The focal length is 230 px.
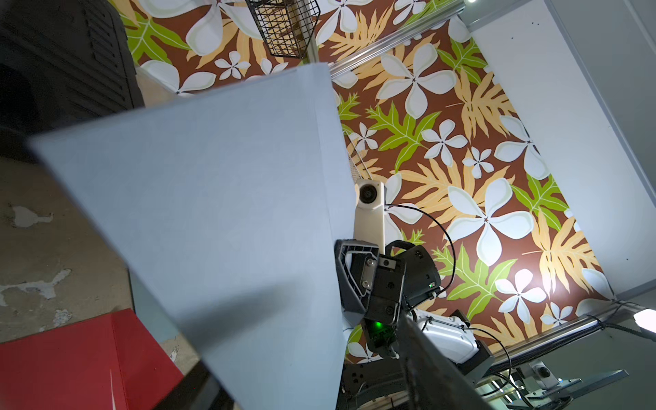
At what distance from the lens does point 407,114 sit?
0.796 metres

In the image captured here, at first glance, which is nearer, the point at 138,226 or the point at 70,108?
the point at 138,226

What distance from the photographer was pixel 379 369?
46.7cm

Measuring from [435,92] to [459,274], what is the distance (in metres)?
0.572

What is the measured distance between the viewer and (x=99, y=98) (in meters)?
0.264

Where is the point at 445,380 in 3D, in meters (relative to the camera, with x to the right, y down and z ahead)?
(0.033, 0.046, 0.063)

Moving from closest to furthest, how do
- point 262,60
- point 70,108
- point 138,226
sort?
1. point 138,226
2. point 70,108
3. point 262,60

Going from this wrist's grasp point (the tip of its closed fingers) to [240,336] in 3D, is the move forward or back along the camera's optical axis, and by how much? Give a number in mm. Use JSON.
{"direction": "back", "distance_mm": 35}

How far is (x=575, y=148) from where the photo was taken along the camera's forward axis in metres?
0.706

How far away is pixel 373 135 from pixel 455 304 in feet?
1.911

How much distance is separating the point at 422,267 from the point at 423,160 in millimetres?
556

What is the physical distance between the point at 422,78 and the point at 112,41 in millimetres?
818

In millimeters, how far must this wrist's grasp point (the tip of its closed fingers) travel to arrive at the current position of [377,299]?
147

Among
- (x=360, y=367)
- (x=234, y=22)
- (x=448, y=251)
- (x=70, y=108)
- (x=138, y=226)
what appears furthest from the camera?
(x=448, y=251)

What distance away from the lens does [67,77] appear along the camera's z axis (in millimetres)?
236

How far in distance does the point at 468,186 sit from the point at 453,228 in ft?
0.446

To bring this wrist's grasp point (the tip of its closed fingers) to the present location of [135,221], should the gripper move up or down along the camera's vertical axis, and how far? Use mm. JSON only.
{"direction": "up", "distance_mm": 47}

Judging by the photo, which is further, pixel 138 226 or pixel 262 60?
pixel 262 60

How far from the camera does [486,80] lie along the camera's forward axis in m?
0.767

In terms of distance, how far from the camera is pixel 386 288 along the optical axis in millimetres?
236

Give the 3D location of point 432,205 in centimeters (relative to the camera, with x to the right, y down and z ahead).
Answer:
(35.3, 1.2, 75.8)

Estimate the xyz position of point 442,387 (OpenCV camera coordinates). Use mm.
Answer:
(32, 47, 62)

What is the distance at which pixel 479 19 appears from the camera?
772mm

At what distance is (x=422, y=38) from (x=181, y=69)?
0.779 m

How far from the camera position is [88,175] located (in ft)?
0.109

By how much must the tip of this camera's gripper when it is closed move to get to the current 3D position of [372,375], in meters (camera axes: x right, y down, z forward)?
(0.095, 0.277, 0.366)

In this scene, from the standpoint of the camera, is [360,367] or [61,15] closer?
[61,15]
